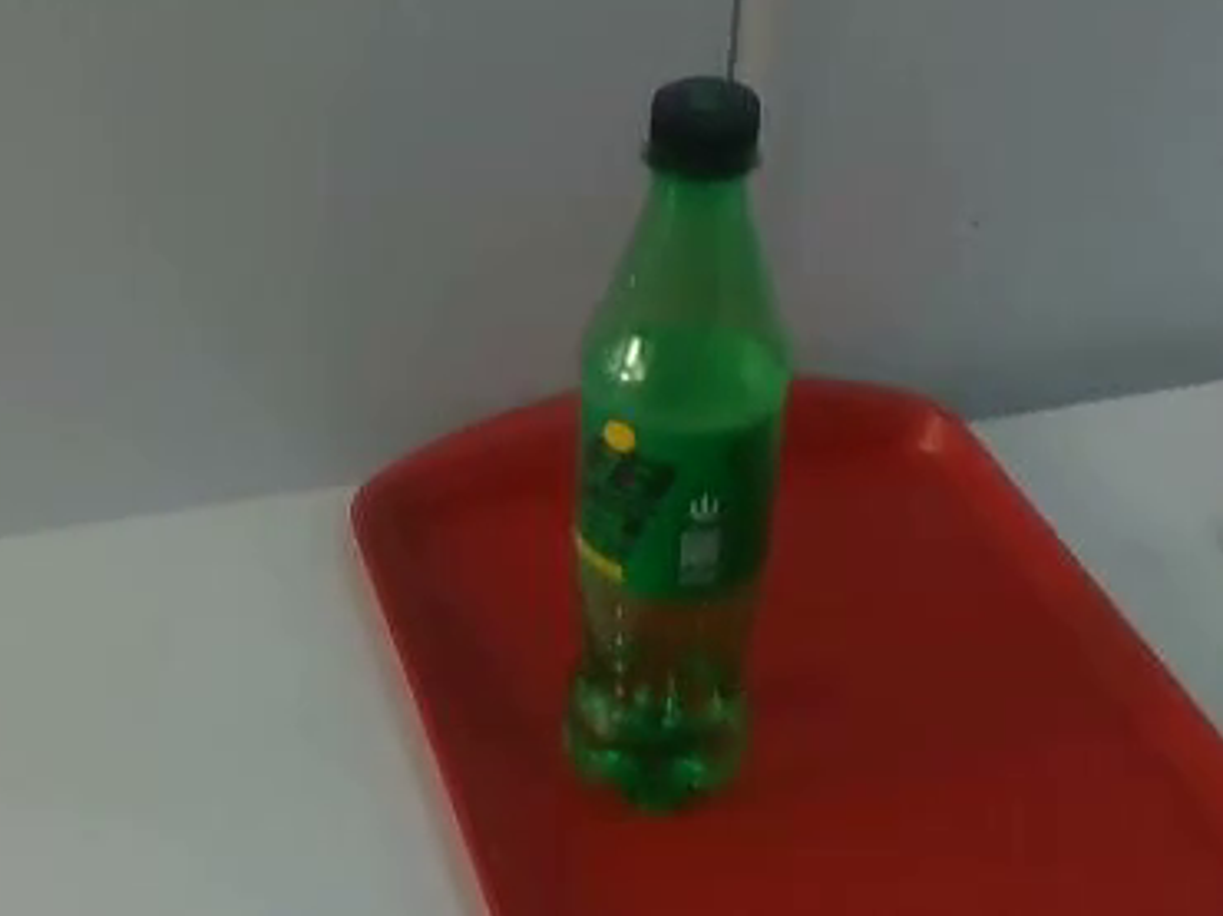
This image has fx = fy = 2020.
**Question:** Does the black cap at pixel column 705, row 117 measure less than 0.01m from side to side?
A. No B. Yes
**Answer:** A. No

**Question:** The red tray at pixel column 993, row 907 or the black cap at pixel column 705, row 117, farther from camera?
A. the red tray B. the black cap
**Answer:** A. the red tray

